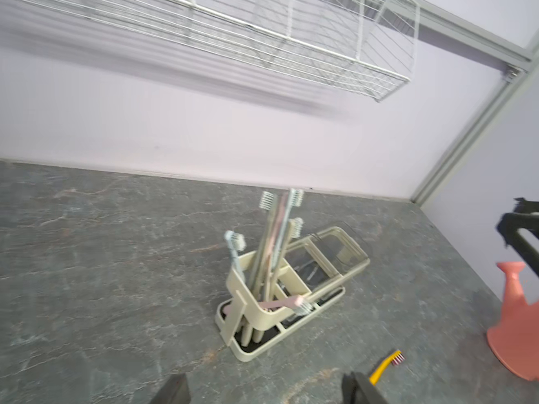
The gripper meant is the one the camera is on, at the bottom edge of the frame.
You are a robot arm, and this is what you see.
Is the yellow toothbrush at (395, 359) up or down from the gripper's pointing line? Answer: down
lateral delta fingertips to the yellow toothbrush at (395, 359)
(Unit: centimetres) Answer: right by 21.1 cm
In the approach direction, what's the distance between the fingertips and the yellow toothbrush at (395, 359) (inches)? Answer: 9.5 in
